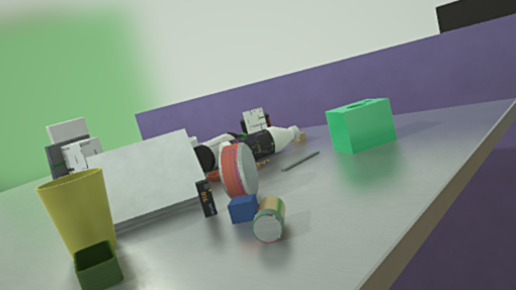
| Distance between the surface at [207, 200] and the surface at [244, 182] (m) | 0.058 |
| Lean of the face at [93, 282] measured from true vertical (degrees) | 0 |
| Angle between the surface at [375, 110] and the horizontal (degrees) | 90 |
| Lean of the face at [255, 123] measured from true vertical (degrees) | 21 |
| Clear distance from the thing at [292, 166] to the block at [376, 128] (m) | 0.028 |
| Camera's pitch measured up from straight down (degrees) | 81 |
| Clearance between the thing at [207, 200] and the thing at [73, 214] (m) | 0.122 |
